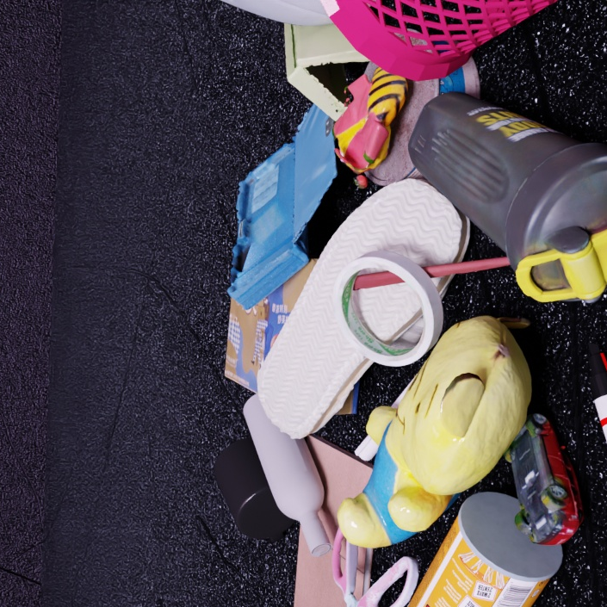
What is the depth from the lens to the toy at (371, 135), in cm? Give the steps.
Opposite edges: (396, 75), (359, 186)
Physical size across the view ≈ 9.8 cm
Size in the image = sqrt((396 - 359)^2 + (186 - 75)^2) = 117 px
Focal length ≈ 790 px
Distance = focal length * physical size / size in the image = 790 * 9.8 / 117 = 66.2 cm
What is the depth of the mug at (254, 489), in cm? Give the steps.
Opposite edges: (227, 446), (276, 539)
Physical size across the view ≈ 12.1 cm
Size in the image = sqrt((276 - 227)^2 + (539 - 446)^2) = 105 px
Distance = focal length * physical size / size in the image = 790 * 12.1 / 105 = 91.0 cm
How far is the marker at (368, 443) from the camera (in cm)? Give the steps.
Opposite edges: (413, 381), (354, 454)
Physical size across the view ≈ 8.5 cm
Size in the image = sqrt((413 - 354)^2 + (454 - 381)^2) = 94 px
Distance = focal length * physical size / size in the image = 790 * 8.5 / 94 = 71.4 cm
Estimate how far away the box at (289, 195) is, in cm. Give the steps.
Opposite edges: (313, 105), (248, 308)
Physical size across the view ≈ 21.8 cm
Size in the image = sqrt((313 - 248)^2 + (308 - 105)^2) = 213 px
Distance = focal length * physical size / size in the image = 790 * 21.8 / 213 = 80.9 cm
